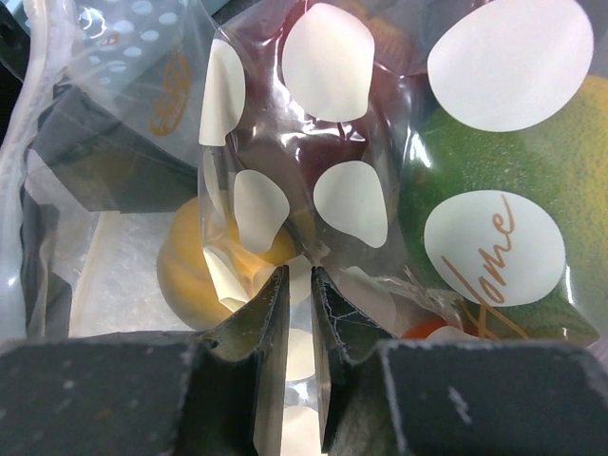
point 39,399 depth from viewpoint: 31 mm.
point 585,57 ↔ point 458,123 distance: 23 mm.
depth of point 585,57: 67 mm.
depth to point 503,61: 71 mm.
